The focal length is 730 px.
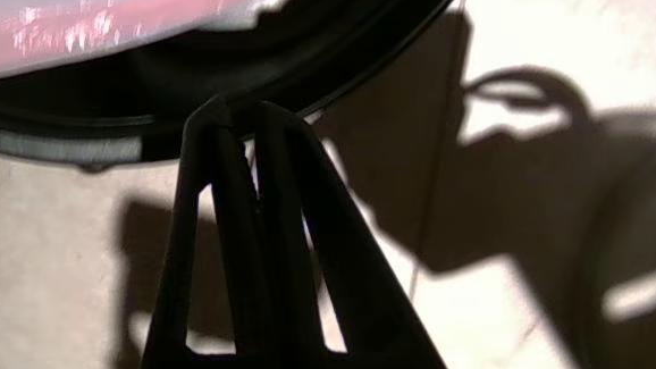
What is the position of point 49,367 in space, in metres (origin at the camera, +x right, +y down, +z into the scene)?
(-0.206, 0.136, 0.521)

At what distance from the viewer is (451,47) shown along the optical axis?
457mm

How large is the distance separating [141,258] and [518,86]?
0.266m

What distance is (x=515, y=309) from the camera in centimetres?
48.3

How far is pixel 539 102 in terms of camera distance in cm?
45.9

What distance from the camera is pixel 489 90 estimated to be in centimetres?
46.0

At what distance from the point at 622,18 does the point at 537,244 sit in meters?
0.139

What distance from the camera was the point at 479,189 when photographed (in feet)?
1.546

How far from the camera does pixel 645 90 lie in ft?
1.483

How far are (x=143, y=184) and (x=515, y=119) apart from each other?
0.785 feet

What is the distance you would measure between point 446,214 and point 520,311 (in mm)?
75

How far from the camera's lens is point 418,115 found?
1.528 ft

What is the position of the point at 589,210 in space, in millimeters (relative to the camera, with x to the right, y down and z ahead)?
(151, 14, 467)

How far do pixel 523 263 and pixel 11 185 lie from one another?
34.4 cm

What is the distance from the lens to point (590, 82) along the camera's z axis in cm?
45.4

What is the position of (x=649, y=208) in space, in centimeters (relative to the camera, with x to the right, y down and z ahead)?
(18.2, 1.3, 46.4)

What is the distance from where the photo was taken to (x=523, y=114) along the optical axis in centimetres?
46.0
